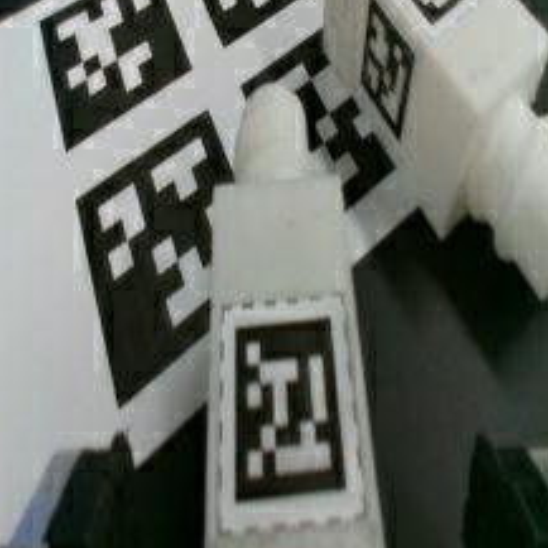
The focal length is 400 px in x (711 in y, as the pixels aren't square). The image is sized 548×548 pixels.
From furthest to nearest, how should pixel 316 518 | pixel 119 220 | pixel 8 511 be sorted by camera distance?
pixel 119 220
pixel 8 511
pixel 316 518

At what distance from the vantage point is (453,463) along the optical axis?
0.332 feet

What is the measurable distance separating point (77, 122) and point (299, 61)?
0.270 feet

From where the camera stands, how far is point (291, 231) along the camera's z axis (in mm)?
89

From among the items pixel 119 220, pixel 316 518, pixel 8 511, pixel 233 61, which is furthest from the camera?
pixel 233 61

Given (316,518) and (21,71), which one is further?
(21,71)

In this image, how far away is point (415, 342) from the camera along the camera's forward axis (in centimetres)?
11.3

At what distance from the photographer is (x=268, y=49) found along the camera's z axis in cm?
15.5

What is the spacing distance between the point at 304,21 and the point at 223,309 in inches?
3.97

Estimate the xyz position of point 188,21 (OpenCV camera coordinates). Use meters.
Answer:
(-0.035, -0.058, 0.162)

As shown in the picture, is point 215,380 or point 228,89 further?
point 228,89

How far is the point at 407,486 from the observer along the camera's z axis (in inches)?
3.93

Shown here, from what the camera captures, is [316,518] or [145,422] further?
[145,422]

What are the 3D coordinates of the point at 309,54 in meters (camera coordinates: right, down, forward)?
(0.014, -0.048, 0.154)

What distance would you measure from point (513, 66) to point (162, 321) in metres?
0.10

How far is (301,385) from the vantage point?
77 mm

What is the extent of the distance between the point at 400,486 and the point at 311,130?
0.242ft

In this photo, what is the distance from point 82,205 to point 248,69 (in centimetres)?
6.5

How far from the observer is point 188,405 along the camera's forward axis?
108 mm

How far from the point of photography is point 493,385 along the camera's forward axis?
0.11 metres

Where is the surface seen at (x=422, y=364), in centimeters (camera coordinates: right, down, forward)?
(4.1, 1.4, 11.0)

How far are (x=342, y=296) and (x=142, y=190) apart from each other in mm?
79

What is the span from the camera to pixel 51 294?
12.1 centimetres
